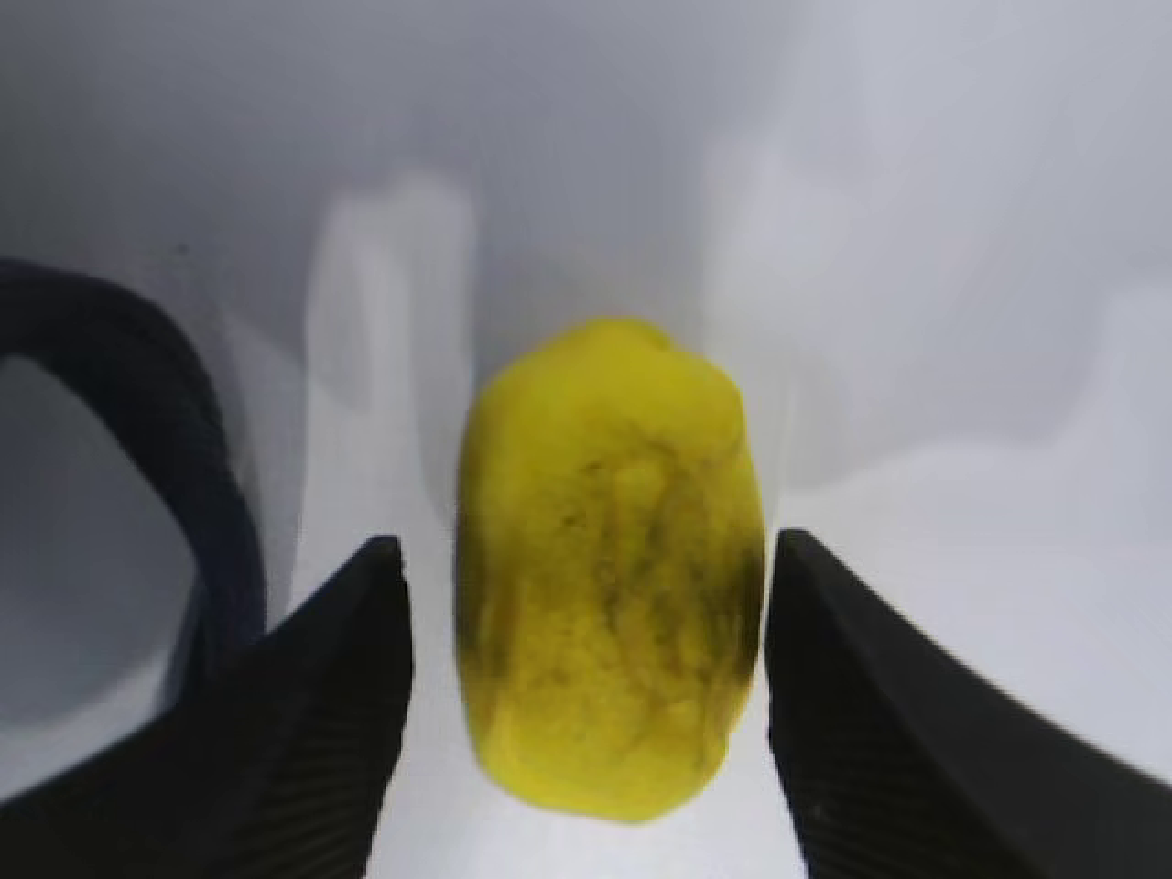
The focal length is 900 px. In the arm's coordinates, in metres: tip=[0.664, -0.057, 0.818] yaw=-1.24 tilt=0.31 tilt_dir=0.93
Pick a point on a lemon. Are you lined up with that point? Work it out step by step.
Lemon: pixel (610, 568)
Spot straight below the gripper: (581, 596)
Gap right in the image ≈ 0.005 m
Gap up in the image ≈ 0.009 m
Image right, in the arm's axes = (cos(yaw), sin(yaw)) = (cos(-1.24), sin(-1.24)) = (0.325, -0.946)
Image up, in the arm's axes = (-sin(yaw), cos(yaw)) = (0.946, 0.325)
Move = gap right · image right + gap up · image up = 0.005 · (0.325, -0.946) + 0.009 · (0.946, 0.325) = (0.010, -0.002) m
Target = tip + move = (0.664, -0.057) + (0.010, -0.002) = (0.674, -0.059) m
Distance to move = √(0.010² + (-0.002)²) = 0.010 m
Lined up (within 0.02 m)? 0.010 < 0.02, so yes
